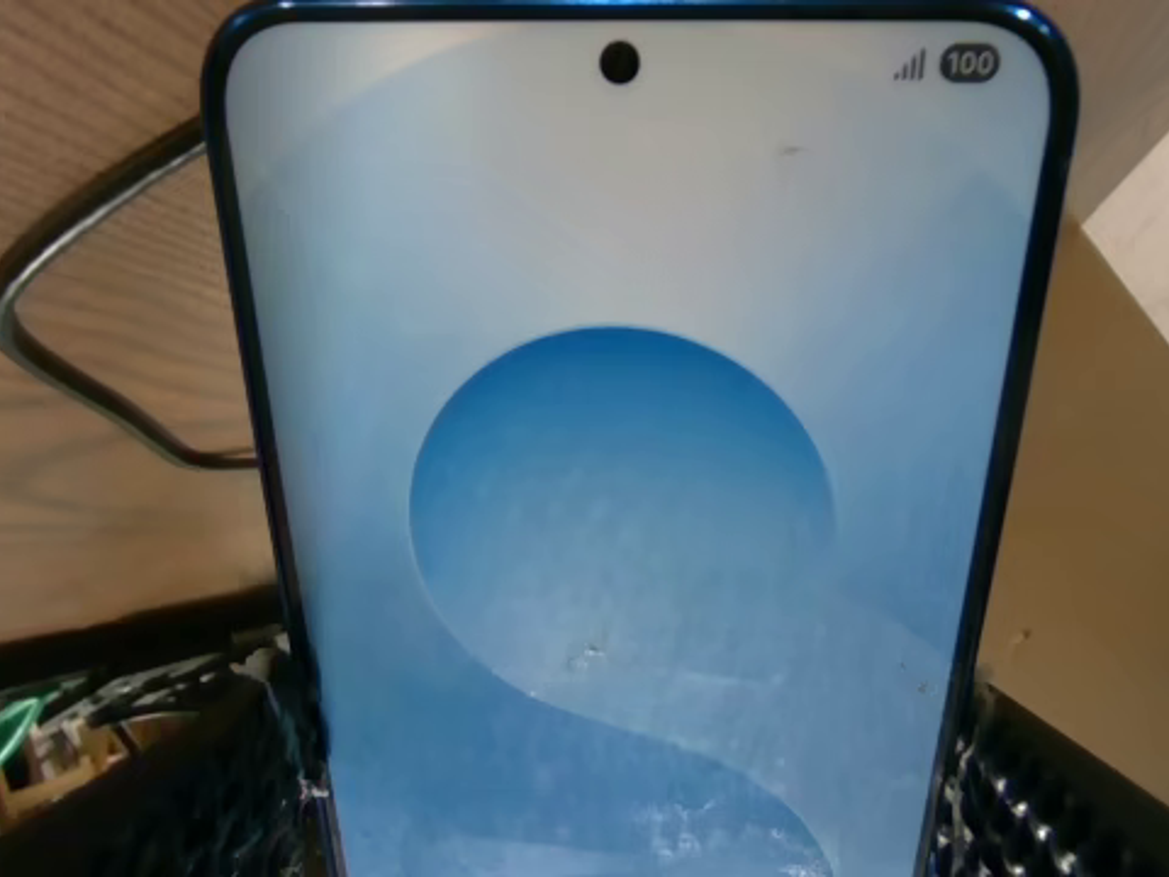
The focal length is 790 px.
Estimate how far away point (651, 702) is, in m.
0.09
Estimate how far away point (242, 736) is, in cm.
7.7
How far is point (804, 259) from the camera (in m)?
0.07
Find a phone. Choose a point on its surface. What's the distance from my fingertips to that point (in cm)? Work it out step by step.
Where the fingertips would meet: at (627, 719), depth ~ 9.5 cm
Phone: at (641, 235), depth ~ 7.2 cm
Forward = object depth - fingertip depth = 7.2 - 9.5 = -2.3 cm
Right of the fingertips ~ 0.2 cm
Down from the fingertips ~ -5.2 cm
Total distance = sqrt(forward**2 + right**2 + down**2) = sqrt((-2.3)**2 + 0.2**2 + (-5.2)**2) = 5.7 cm
